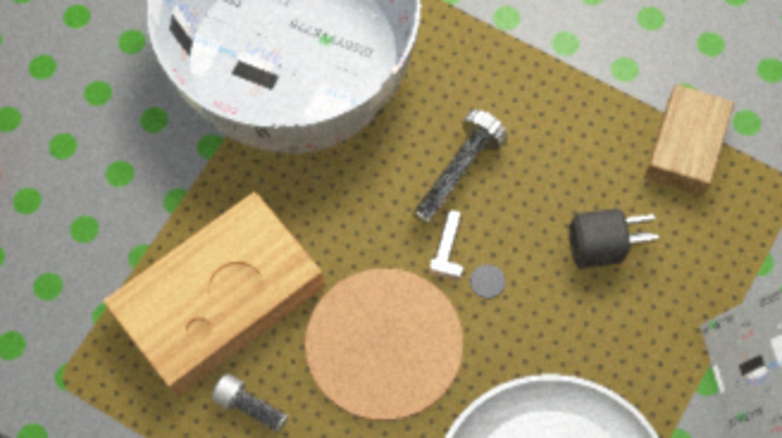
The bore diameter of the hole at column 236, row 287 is 1.3 inches.
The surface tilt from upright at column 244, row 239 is 90°.
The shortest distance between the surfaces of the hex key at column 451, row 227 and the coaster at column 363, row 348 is 0.2 inches.
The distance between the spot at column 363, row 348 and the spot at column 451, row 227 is 3.6 inches.
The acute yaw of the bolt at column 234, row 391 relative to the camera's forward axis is 57°.
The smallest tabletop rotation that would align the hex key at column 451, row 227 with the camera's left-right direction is 74°.
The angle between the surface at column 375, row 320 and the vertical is 90°.
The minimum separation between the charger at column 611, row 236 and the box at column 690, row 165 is 1.3 inches.
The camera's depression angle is 68°.
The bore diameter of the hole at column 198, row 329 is 0.6 inches.
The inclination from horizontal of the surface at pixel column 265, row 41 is 0°.
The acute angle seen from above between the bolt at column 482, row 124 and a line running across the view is 55°.
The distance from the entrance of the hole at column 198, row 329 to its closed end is 0.2 inches.
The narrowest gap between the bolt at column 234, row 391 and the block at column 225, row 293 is 0.4 inches.
